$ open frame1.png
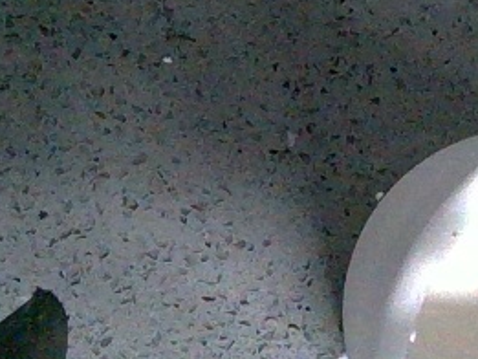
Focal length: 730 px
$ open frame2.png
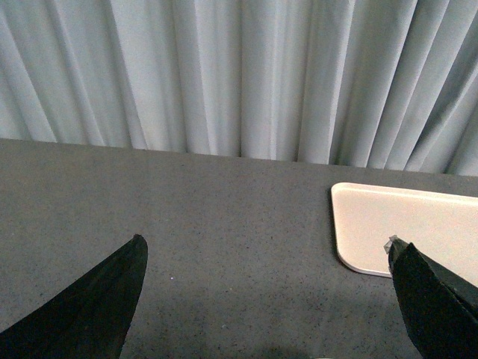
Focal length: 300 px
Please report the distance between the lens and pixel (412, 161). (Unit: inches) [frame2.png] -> 25.8
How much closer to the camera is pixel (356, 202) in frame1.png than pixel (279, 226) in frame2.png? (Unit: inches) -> 12.4
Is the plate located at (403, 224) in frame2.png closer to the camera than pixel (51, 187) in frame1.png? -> no
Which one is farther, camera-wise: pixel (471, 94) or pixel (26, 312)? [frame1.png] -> pixel (471, 94)
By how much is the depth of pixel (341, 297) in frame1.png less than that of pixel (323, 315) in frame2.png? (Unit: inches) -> 6.7
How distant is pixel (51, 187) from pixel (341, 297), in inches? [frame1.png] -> 2.9
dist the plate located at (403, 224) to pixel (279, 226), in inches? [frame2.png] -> 8.2
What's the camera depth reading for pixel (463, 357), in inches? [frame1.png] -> 6.7
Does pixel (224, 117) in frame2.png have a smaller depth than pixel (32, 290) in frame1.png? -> no
